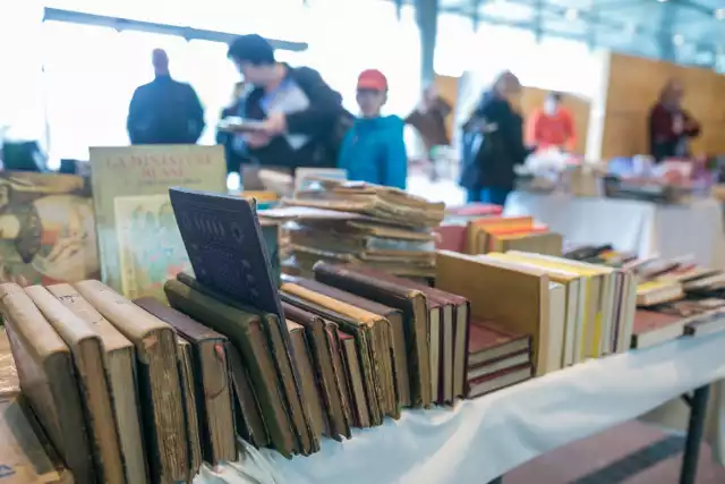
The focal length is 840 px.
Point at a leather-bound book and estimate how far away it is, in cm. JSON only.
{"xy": [279, 363], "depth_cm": 95.6}
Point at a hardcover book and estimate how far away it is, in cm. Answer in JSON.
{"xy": [205, 380], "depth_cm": 93.6}
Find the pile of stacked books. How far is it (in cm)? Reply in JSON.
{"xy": [359, 228], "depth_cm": 139.9}
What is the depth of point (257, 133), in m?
2.041
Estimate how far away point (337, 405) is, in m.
1.034
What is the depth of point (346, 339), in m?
1.029
